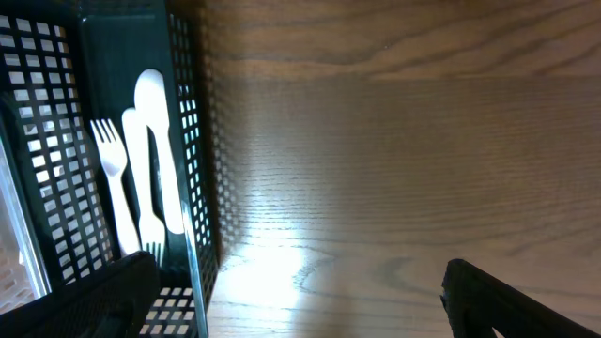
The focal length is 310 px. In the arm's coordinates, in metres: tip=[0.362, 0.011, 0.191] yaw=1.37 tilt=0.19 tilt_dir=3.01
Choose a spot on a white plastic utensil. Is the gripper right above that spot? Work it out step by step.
White plastic utensil: pixel (148, 94)
Going straight down, the gripper lands at: (301, 153)
Offset right in the picture ≈ -0.138 m
Offset up in the picture ≈ 0.055 m
Picture right, in the arm's axes = (cos(yaw), sin(yaw)) = (cos(1.37), sin(1.37)) = (0.199, 0.980)
Picture up, in the arm's axes = (-sin(yaw), cos(yaw)) = (-0.980, 0.199)
Move = offset right × picture right + offset up × picture up = -0.138 × (0.199, 0.980) + 0.055 × (-0.980, 0.199) = (-0.081, -0.124) m
Goal = tip + move = (0.362, 0.011) + (-0.081, -0.124) = (0.281, -0.113) m
Length of the move = √((-0.081)² + (-0.124)²) = 0.148 m
Lined up (within 0.02 m)? 0.148 ≥ 0.02, so no
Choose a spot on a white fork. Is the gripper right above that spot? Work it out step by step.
White fork: pixel (111, 149)
Going straight down, the gripper lands at: (301, 153)
Offset right in the picture ≈ -0.180 m
Offset up in the picture ≈ 0.004 m
Picture right, in the arm's axes = (cos(yaw), sin(yaw)) = (cos(1.37), sin(1.37)) = (0.199, 0.980)
Picture up, in the arm's axes = (-sin(yaw), cos(yaw)) = (-0.980, 0.199)
Move = offset right × picture right + offset up × picture up = -0.180 × (0.199, 0.980) + 0.004 × (-0.980, 0.199) = (-0.040, -0.176) m
Goal = tip + move = (0.362, 0.011) + (-0.040, -0.176) = (0.322, -0.165) m
Length of the move = √((-0.040)² + (-0.176)²) = 0.180 m
Lined up (within 0.02 m)? 0.180 ≥ 0.02, so no
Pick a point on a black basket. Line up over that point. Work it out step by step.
Black basket: pixel (80, 46)
Going straight down, the gripper lands at: (301, 153)
Offset right in the picture ≈ -0.196 m
Offset up in the picture ≈ 0.096 m
Picture right, in the arm's axes = (cos(yaw), sin(yaw)) = (cos(1.37), sin(1.37)) = (0.199, 0.980)
Picture up, in the arm's axes = (-sin(yaw), cos(yaw)) = (-0.980, 0.199)
Move = offset right × picture right + offset up × picture up = -0.196 × (0.199, 0.980) + 0.096 × (-0.980, 0.199) = (-0.133, -0.173) m
Goal = tip + move = (0.362, 0.011) + (-0.133, -0.173) = (0.229, -0.162) m
Length of the move = √((-0.133)² + (-0.173)²) = 0.218 m
Lined up already (within 0.02 m)? 0.218 ≥ 0.02, so no
